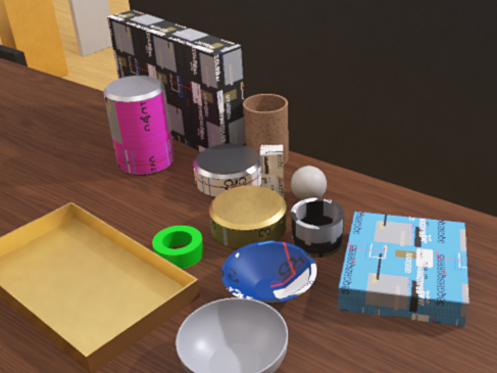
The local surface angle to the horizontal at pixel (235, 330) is 35°.
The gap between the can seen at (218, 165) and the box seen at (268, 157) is 0.3in.
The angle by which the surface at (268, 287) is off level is 0°.
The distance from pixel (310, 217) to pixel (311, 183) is 1.9in.
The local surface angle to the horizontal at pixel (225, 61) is 90°.
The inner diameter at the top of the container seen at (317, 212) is 1.9in.
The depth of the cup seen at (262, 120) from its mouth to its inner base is 2.9in.
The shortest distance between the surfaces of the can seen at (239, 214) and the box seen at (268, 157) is 0.4in.
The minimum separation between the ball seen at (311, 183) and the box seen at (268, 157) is 0.4in.
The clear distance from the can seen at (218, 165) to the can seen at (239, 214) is 0.8in.
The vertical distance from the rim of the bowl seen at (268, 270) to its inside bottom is 0.9in.
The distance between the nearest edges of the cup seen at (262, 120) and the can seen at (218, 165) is 0.2in.
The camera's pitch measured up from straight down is 58°.
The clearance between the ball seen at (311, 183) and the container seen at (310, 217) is 1.5in.
